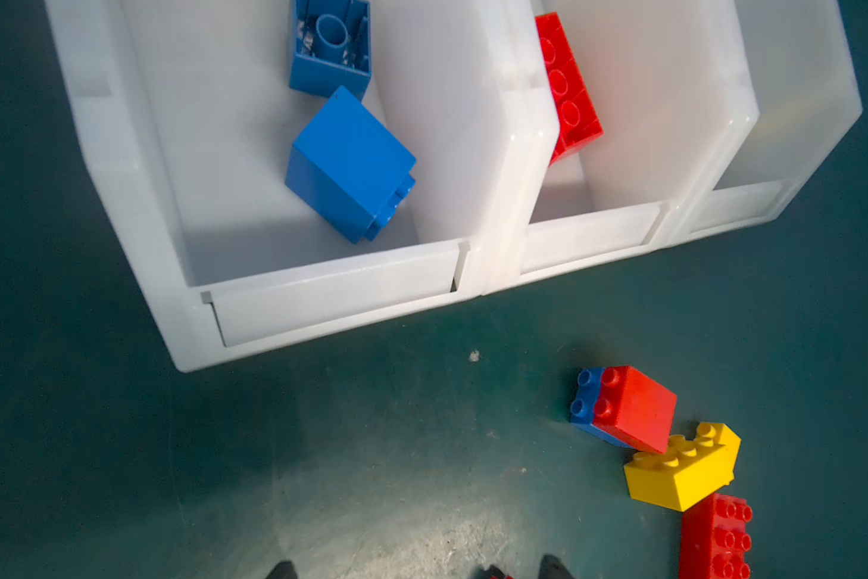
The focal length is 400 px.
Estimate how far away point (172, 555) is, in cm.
14.9
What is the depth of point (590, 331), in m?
0.238
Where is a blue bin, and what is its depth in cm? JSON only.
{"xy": [335, 298], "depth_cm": 14.0}
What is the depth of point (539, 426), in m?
0.219
